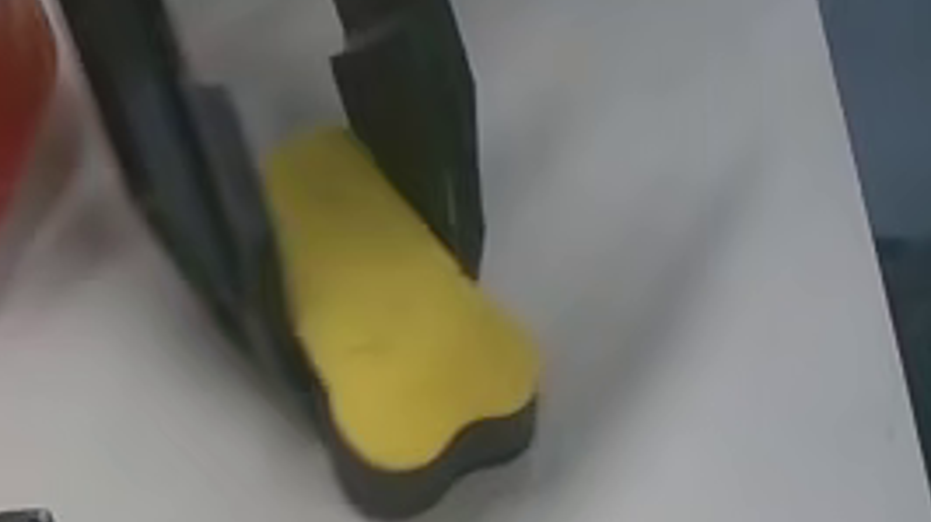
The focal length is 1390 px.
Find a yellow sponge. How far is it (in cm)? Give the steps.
Pixel: (428, 376)
Edge pixels: (298, 342), (479, 287)
Apparent span = √((479 - 298)² + (342 - 287)²) = 189 px
Physical span ≈ 3.1 cm
Distance from the camera = focal length · physical span / apparent span = 1390 · 3.1 / 189 = 22.8 cm
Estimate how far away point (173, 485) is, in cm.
23.7
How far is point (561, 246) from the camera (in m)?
0.264
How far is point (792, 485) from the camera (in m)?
0.239
